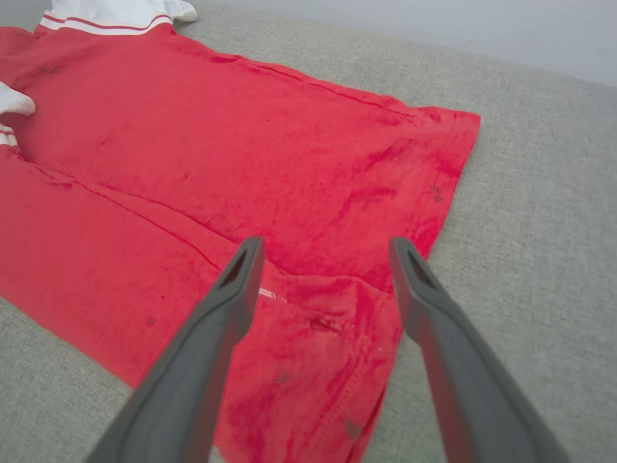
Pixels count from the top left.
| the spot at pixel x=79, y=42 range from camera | 307 mm |
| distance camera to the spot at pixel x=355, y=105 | 236 mm |
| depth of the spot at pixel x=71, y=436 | 154 mm |
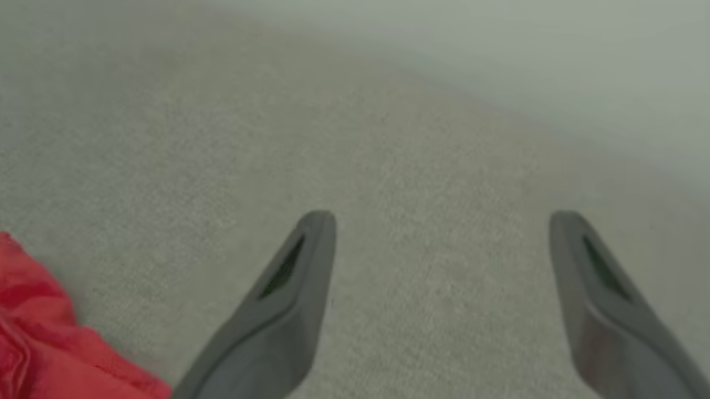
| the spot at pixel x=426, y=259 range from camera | 319 mm |
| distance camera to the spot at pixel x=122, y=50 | 460 mm |
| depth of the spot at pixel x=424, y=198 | 354 mm |
